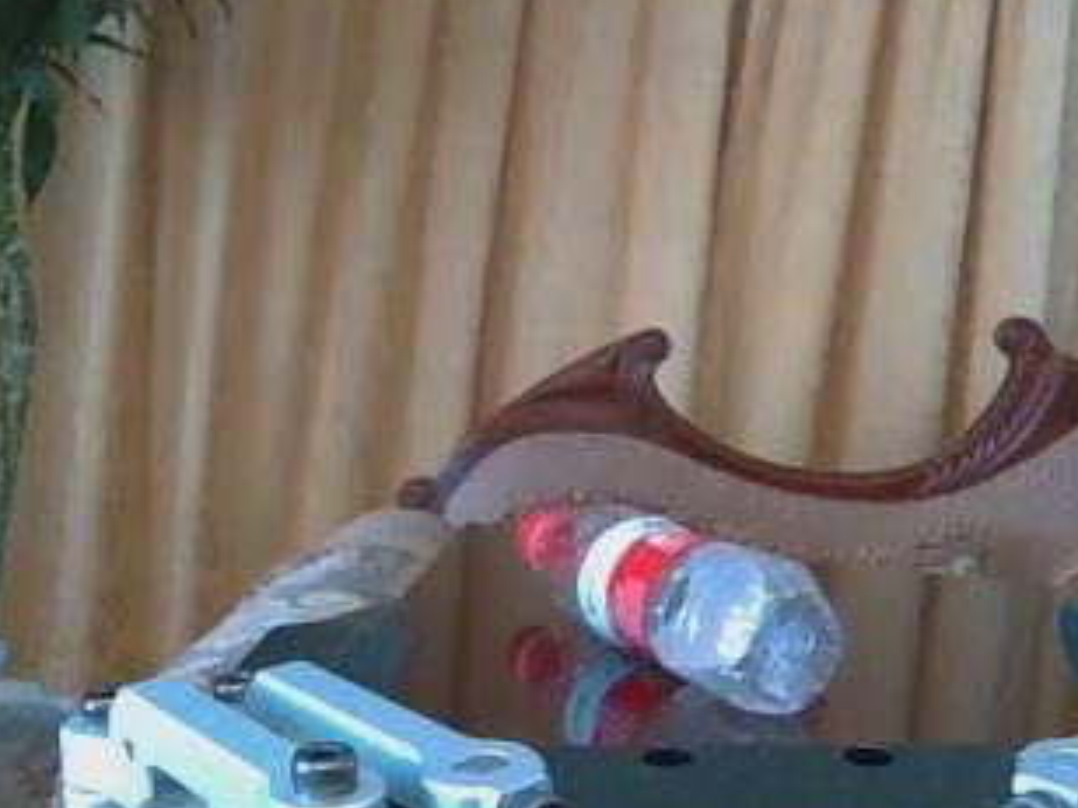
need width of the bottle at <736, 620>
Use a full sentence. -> The real width of the bottle at <736, 620> is roughly 6 cm.
